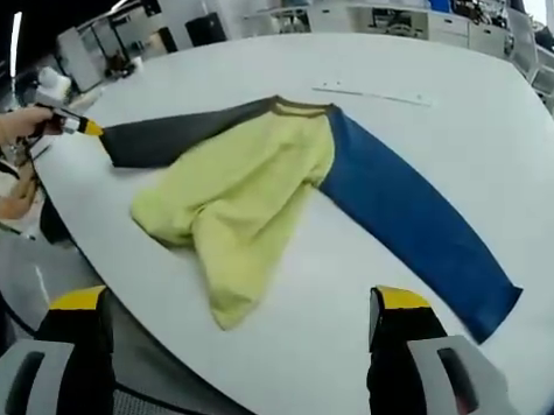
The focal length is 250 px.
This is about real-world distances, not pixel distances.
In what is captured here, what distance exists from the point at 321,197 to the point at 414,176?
5.70 inches

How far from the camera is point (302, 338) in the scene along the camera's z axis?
221mm

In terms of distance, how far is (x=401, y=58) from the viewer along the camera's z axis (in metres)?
0.598

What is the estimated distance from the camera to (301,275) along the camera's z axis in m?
0.267

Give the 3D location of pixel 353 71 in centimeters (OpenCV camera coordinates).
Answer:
(22.0, -35.5, 57.1)

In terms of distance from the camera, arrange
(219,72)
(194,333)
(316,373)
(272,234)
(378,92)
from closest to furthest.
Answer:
(316,373) < (194,333) < (272,234) < (378,92) < (219,72)

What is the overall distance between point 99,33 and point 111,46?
499 mm

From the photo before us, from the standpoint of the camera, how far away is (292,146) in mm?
389

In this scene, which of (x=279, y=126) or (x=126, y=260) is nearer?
(x=126, y=260)

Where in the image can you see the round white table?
(455, 112)

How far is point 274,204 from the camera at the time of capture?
32.1 centimetres

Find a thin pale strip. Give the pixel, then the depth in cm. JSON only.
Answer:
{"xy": [373, 92], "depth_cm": 48.6}

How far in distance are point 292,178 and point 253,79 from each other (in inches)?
18.22

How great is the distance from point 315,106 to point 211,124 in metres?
0.220

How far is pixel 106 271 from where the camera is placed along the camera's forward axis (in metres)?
0.307

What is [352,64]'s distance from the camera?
608 millimetres

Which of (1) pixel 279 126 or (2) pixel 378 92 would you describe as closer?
(1) pixel 279 126

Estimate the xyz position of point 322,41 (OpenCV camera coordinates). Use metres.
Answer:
(0.206, -0.648, 0.811)

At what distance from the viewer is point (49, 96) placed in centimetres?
27.8
